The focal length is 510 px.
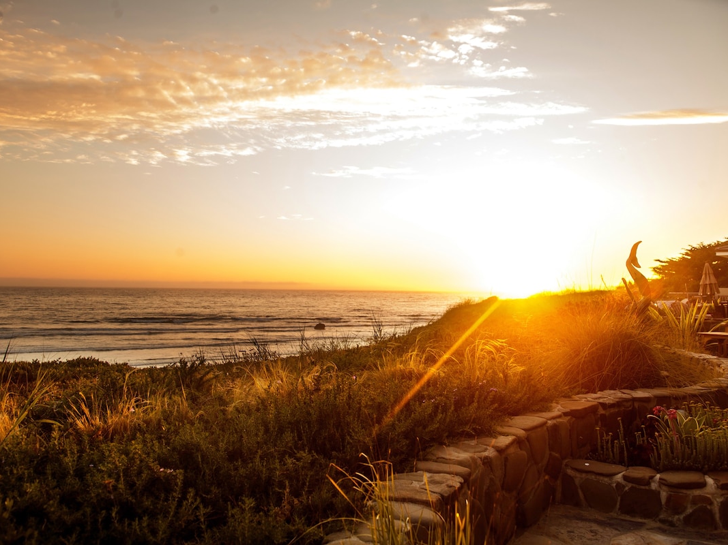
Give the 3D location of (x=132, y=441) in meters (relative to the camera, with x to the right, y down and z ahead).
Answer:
(-1.27, 0.93, 2.76)

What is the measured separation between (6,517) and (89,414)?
2.25m

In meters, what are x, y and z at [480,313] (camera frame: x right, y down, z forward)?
(3.79, 1.33, 16.68)

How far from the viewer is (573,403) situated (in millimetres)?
4843

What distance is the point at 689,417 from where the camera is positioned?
4.26 m

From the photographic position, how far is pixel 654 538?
352 centimetres

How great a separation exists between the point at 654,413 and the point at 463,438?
2097 millimetres

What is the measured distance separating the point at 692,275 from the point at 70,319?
120 feet

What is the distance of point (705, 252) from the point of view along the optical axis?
2964cm

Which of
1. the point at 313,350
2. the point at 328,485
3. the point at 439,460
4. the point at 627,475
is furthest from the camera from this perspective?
the point at 313,350

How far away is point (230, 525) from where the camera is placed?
7.22 feet

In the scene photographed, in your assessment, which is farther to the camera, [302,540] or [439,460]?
[439,460]

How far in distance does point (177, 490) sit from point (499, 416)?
284cm

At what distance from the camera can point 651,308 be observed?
29.1ft

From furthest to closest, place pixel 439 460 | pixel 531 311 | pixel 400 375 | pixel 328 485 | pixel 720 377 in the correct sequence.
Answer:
pixel 531 311, pixel 720 377, pixel 400 375, pixel 439 460, pixel 328 485

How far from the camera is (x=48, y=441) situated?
11.3ft

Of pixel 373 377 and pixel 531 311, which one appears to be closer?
pixel 373 377

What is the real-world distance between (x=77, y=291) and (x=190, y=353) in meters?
72.1

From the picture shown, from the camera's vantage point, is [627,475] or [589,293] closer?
[627,475]

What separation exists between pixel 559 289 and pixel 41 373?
885 centimetres

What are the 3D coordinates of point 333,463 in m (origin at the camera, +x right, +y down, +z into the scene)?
(-0.17, 1.07, 2.85)

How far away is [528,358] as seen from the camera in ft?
19.8

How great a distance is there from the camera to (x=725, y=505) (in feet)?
12.1
